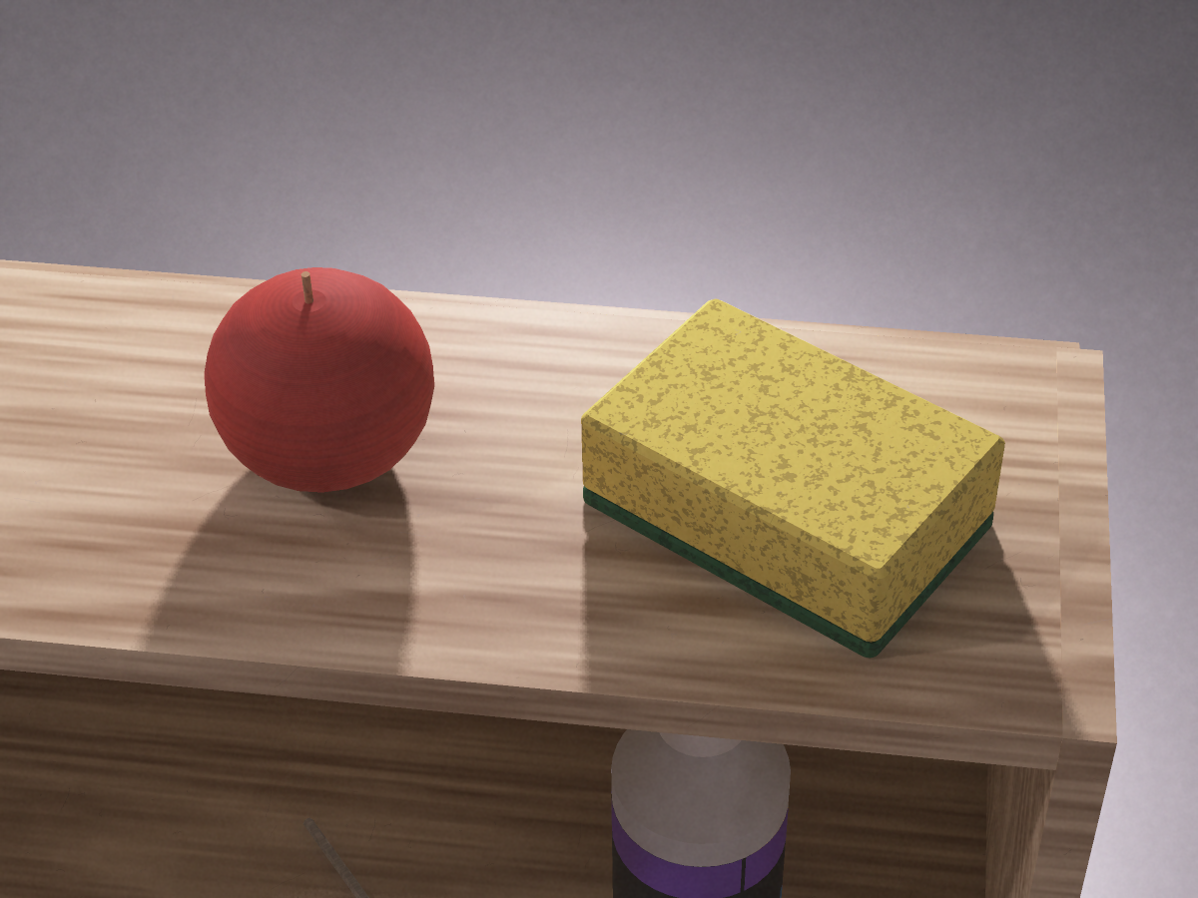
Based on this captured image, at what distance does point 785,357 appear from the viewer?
0.679 meters

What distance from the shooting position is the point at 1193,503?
4.177ft

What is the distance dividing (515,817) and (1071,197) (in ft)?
2.477

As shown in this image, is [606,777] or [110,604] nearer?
[110,604]

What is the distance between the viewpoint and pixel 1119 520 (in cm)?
126.5

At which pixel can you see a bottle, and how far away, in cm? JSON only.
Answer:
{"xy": [698, 816], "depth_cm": 73.9}

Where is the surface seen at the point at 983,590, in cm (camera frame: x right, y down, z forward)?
(11.2, 4.1, 66.2)

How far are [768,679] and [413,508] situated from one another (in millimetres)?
123

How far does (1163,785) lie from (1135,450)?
23.7 cm

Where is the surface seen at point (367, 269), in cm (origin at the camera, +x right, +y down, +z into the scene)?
(-14.4, -11.2, 142.3)

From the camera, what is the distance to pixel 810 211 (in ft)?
4.785

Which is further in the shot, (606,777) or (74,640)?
(606,777)

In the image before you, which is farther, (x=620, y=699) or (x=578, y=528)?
(x=578, y=528)

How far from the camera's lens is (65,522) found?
686mm

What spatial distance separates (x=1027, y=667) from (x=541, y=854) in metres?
0.265

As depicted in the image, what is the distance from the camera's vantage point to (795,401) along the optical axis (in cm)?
66.6

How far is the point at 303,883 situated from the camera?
2.754 feet

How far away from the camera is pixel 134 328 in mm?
747
